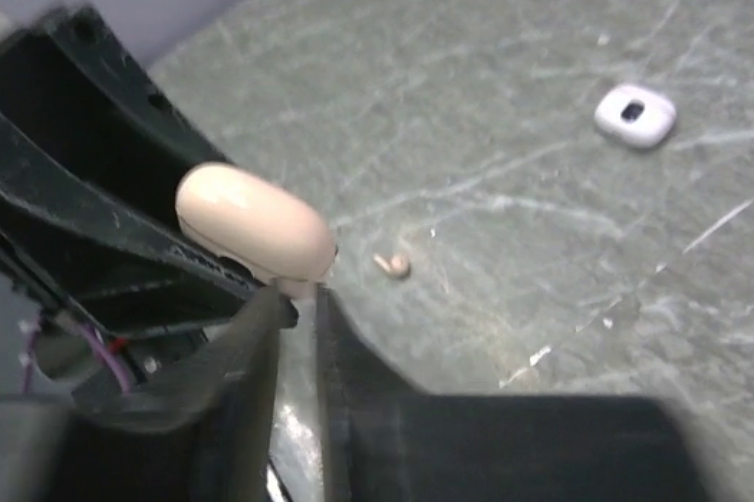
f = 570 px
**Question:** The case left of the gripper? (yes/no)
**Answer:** Yes

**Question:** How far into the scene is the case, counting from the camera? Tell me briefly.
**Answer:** It's 0.169 m away.

